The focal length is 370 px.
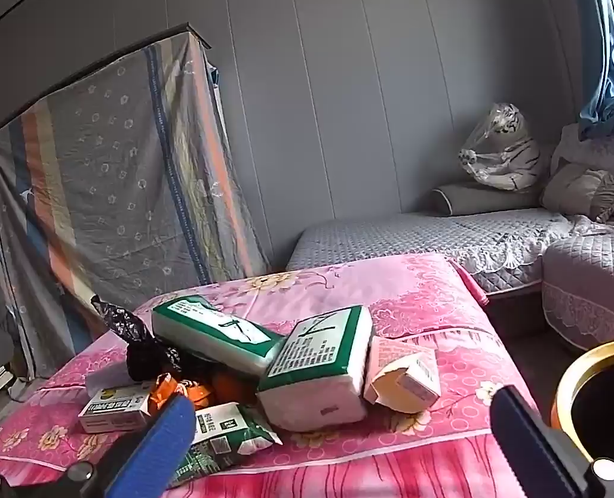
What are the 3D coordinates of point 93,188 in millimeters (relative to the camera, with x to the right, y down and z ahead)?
(-1080, -332, 1617)

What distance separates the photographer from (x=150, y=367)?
0.424 metres

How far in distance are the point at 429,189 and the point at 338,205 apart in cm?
55.3

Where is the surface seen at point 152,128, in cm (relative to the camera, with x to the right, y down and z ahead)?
(-73.0, -57.7, 155.4)

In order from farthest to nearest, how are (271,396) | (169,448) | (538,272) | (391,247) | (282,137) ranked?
(282,137) → (391,247) → (538,272) → (271,396) → (169,448)

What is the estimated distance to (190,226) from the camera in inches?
64.50

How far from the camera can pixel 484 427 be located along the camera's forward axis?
236mm

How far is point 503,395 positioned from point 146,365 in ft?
1.439

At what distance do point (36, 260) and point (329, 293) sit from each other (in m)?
1.917

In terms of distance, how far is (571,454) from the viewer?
2.29 inches

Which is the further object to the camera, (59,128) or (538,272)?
(59,128)

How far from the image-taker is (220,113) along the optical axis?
1833mm

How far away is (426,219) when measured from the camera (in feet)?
6.001

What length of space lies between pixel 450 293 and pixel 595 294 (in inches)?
25.75

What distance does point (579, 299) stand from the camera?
87.3cm

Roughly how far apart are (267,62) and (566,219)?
179.5 cm

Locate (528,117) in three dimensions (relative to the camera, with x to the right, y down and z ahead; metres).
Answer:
(1.378, -0.891, 1.930)

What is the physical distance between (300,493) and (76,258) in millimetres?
1918

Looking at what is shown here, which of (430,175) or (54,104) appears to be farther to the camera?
(430,175)

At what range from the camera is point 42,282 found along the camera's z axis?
1.717 m

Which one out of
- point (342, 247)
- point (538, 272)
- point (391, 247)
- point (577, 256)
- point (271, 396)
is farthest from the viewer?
point (342, 247)

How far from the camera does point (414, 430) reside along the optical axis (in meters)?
0.254
